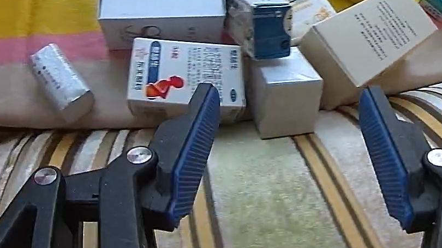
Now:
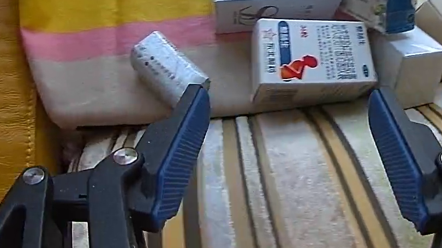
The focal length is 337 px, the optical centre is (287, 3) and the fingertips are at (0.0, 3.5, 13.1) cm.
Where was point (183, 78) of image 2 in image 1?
[66, 88]
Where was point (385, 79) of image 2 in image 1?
[257, 104]
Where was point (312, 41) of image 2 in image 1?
[182, 62]
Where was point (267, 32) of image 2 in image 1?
[139, 51]
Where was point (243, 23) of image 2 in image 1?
[129, 41]
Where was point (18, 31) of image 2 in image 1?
out of view
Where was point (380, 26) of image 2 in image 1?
[250, 51]
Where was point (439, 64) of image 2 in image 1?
[314, 93]
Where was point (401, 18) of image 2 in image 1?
[273, 44]
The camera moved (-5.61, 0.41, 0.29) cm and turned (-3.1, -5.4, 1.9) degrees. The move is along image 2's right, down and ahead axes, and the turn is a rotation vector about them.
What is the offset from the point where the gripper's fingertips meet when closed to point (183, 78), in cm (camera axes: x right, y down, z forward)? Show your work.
Same point in image 1: (66, 88)
Lens distortion: too large to triangulate
Depth by eye ≈ 17.7 cm
Right of the camera ≈ -5.7 cm
Down from the camera ≈ 4.1 cm
Offset = (right, down, depth) − fingertips = (-5.7, 4.1, 17.7) − (0.0, 3.5, 13.1) = (-5.7, 0.6, 4.6) cm
Would closing now pinch that exact spot? no
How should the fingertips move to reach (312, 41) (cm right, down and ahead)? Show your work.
Same point in image 1: (182, 62)
Lens distortion: small
With the camera's turn undone = (182, 62) rotated by (3.1, 5.4, -1.9) degrees = (218, 45)
Shift in x = 218 − 312 = -94 px
Pixels from centre = 218 − 287 = -69 px
Depth = (focal length × move right − pixels from centre × move ahead) ÷ shift = (337 × (-5.61) − (-69) × 0.29) ÷ (-94) = (-1890.57 − (-20.01)) ÷ (-94) = -1870.56 ÷ (-94) = 19.9 cm
Right of the camera = (x − centre x) × depth ÷ focal length = (312 − 287) × 19.9 ÷ 337 = 1.5 cm
Down from the camera = (y − centre y) × depth ÷ focal length = (41 − 3) × 19.9 ÷ 337 = 2.2 cm
Offset = (right, down, depth) − fingertips = (1.5, 2.2, 19.9) − (0.0, 3.5, 13.1) = (1.5, -1.3, 6.8) cm
Would closing now pinch that exact spot? no
